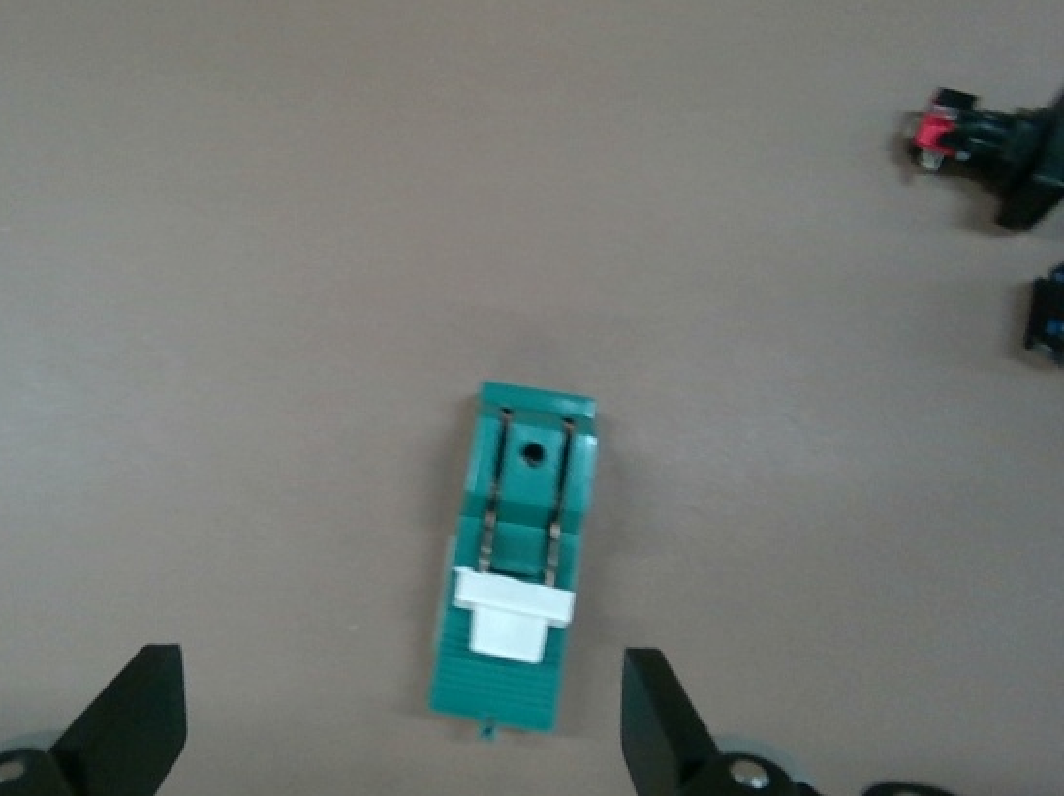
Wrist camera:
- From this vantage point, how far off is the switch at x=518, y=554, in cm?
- approximately 26.0 centimeters
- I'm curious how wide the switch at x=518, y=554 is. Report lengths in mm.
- approximately 44 millimeters
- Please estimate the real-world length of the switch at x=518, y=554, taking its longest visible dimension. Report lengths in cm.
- approximately 12.3 centimeters
